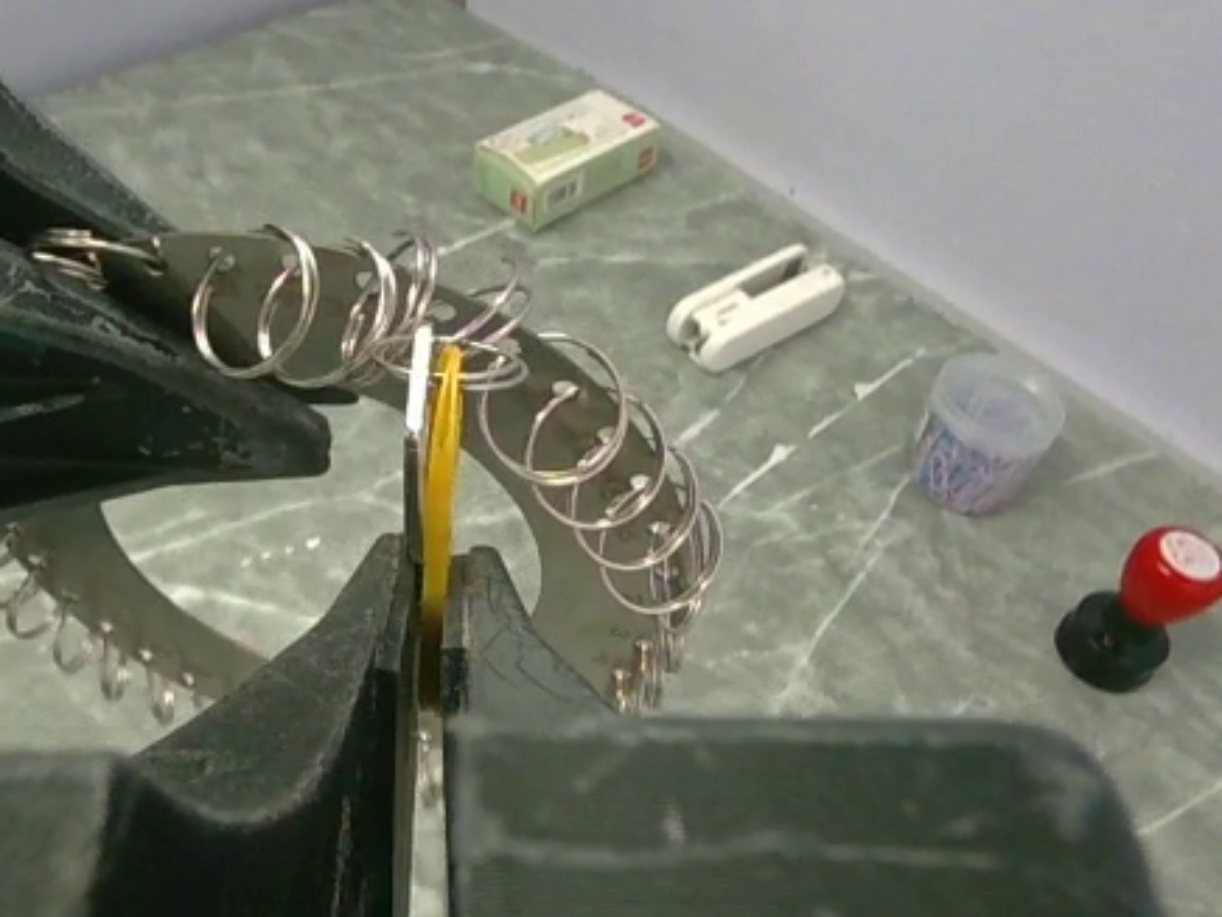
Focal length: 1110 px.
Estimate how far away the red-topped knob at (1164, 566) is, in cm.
42.4
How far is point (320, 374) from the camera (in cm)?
16.6
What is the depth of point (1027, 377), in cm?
52.7
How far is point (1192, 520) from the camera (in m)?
0.55
